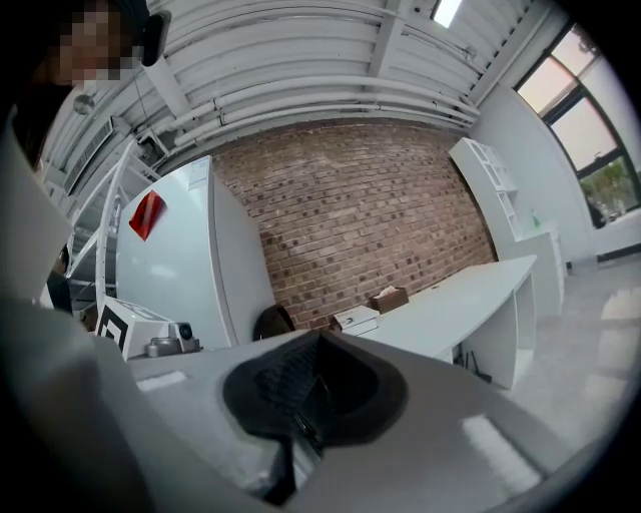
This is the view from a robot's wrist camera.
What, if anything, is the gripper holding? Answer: Nothing
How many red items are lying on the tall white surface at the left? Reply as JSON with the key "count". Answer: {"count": 1}
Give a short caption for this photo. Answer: Fisheye view of a white-furnished room
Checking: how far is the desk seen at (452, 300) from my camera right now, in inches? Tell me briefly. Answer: It's 23.5 in away.
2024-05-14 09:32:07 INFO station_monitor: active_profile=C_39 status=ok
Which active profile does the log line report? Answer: The log line reports the active profile as C_39.
